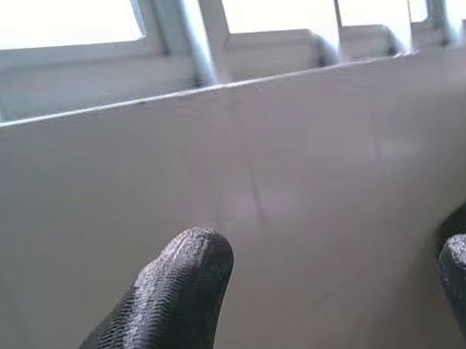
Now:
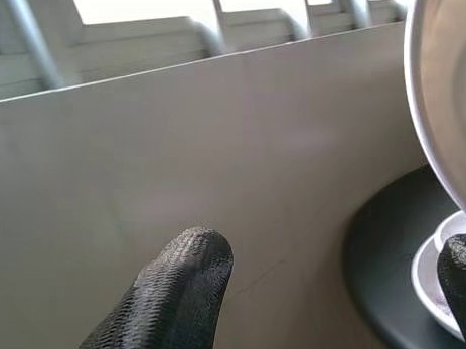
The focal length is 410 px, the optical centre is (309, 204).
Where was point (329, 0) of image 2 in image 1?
[426, 17]
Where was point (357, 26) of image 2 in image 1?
[449, 43]
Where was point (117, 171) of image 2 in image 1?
[267, 165]
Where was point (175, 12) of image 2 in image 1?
[298, 25]
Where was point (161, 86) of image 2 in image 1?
[305, 90]
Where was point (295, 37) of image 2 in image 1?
[395, 51]
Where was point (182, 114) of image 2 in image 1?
[319, 117]
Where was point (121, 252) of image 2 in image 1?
[263, 241]
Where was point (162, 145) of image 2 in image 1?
[302, 144]
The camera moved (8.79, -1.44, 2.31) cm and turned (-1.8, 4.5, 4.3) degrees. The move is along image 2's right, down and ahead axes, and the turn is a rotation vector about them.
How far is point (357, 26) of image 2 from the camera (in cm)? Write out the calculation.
Match in image 1: (449, 43)
Lens distortion: small
Corrected for the turn = (449, 43) rotated by (1.8, -4.5, -4.3) degrees = (403, 23)
Disparity in x = 403 - 357 = 46 px
Pixels from centre = 403 - 309 = 94 px
Depth = (focal length × move right - pixels from centre × move ahead) / disparity = (410 × 8.79 - 94 × 2.31) / 46 = (3603.9 - 217.14) / 46 = 3386.76 / 46 = 73.6 cm
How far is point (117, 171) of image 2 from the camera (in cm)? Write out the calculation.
Match in image 1: (267, 165)
Lens distortion: small
Corrected for the turn = (267, 165) rotated by (1.8, -4.5, -4.3) degrees = (231, 156)
Disparity in x = 231 - 117 = 114 px
Pixels from centre = 231 - 309 = -78 px
Depth = (focal length × move right - pixels from centre × move ahead) / disparity = (410 × 8.79 - (-78) × 2.31) / 114 = (3603.9 - (-180.18)) / 114 = 3784.08 / 114 = 33.2 cm
